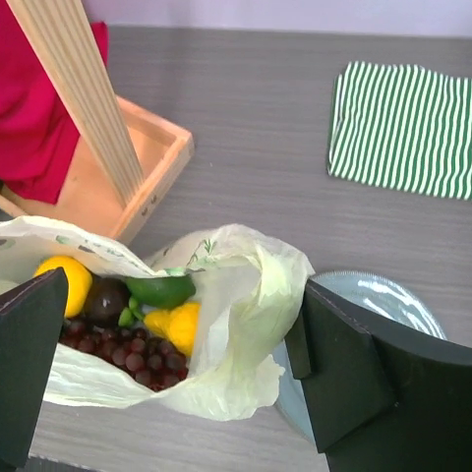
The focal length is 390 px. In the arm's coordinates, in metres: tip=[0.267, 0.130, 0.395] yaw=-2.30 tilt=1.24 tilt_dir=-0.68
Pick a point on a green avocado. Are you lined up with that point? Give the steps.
Green avocado: at (163, 292)
Where the gripper would land if lowered vertically: (217, 352)
Offset right in the picture ≈ -0.053 m
Offset up in the picture ≈ 0.057 m
Picture right, in the arm's axes = (cos(yaw), sin(yaw)) = (cos(-2.30), sin(-2.30)) = (-0.666, -0.746)
Picture up, in the arm's axes = (-sin(yaw), cos(yaw)) = (0.746, -0.666)
Move = offset right × picture right + offset up × picture up = -0.053 × (-0.666, -0.746) + 0.057 × (0.746, -0.666) = (0.078, 0.002) m
Goal = tip + move = (0.267, 0.130) + (0.078, 0.002) = (0.345, 0.132) m
Distance to move = √(0.078² + 0.002²) = 0.078 m
Lined up (within 0.02 m)? 0.078 ≥ 0.02, so no
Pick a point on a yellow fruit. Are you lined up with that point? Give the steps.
Yellow fruit: at (78, 275)
Where the gripper would land if lowered vertically: (217, 352)
Offset right in the picture ≈ -0.146 m
Offset up in the picture ≈ 0.073 m
Picture right, in the arm's axes = (cos(yaw), sin(yaw)) = (cos(-2.30), sin(-2.30)) = (-0.666, -0.746)
Picture up, in the arm's axes = (-sin(yaw), cos(yaw)) = (0.746, -0.666)
Move = offset right × picture right + offset up × picture up = -0.146 × (-0.666, -0.746) + 0.073 × (0.746, -0.666) = (0.152, 0.060) m
Goal = tip + move = (0.267, 0.130) + (0.152, 0.060) = (0.419, 0.190) m
Distance to move = √(0.152² + 0.060²) = 0.163 m
Lined up (within 0.02 m)? 0.163 ≥ 0.02, so no
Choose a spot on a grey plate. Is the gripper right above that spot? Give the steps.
Grey plate: at (373, 292)
Where the gripper would land if lowered vertically: (217, 352)
Offset right in the picture ≈ 0.199 m
Offset up in the picture ≈ 0.071 m
Picture right, in the arm's axes = (cos(yaw), sin(yaw)) = (cos(-2.30), sin(-2.30)) = (-0.666, -0.746)
Picture up, in the arm's axes = (-sin(yaw), cos(yaw)) = (0.746, -0.666)
Move = offset right × picture right + offset up × picture up = 0.199 × (-0.666, -0.746) + 0.071 × (0.746, -0.666) = (-0.080, -0.196) m
Goal = tip + move = (0.267, 0.130) + (-0.080, -0.196) = (0.187, -0.066) m
Distance to move = √((-0.080)² + (-0.196)²) = 0.212 m
Lined up (within 0.02 m)? 0.212 ≥ 0.02, so no
